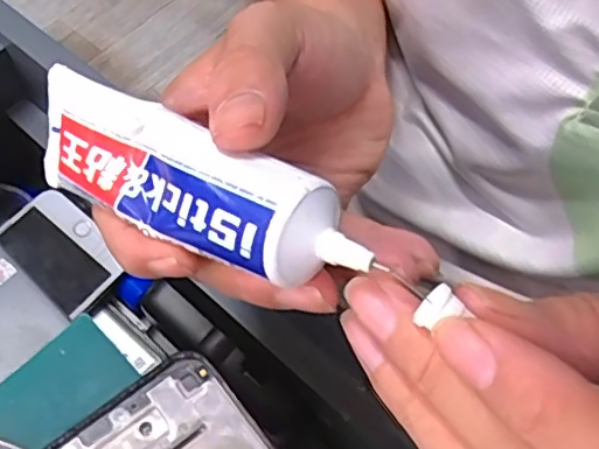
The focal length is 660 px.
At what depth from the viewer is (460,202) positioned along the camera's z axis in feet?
1.205

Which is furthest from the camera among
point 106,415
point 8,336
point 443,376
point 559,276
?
point 559,276

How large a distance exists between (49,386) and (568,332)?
0.462ft

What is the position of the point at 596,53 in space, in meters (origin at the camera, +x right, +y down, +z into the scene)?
(0.112, -0.066, 0.269)

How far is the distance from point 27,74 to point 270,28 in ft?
0.749

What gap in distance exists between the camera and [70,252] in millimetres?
386

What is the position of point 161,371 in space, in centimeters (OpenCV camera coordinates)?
(-4.0, 4.3, 19.1)

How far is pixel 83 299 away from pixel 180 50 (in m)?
0.985

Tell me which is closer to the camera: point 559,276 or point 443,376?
point 443,376

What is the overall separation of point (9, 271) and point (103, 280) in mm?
148

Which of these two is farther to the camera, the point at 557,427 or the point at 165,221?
the point at 165,221

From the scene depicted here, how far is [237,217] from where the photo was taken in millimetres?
171

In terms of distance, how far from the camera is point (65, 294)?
36.8 cm

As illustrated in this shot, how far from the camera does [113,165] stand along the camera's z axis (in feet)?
0.669

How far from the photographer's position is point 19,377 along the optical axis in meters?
0.195

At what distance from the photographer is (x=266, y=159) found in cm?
17.8

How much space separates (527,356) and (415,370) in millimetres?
29

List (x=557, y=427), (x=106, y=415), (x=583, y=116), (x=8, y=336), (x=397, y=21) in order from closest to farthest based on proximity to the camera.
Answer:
(x=557, y=427), (x=106, y=415), (x=8, y=336), (x=583, y=116), (x=397, y=21)

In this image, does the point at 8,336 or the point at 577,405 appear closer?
the point at 577,405

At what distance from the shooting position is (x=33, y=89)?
1.260 ft

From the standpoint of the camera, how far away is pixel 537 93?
295 millimetres

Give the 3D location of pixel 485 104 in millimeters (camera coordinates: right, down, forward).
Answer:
(83, -55, 314)

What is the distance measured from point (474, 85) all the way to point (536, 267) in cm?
8.9
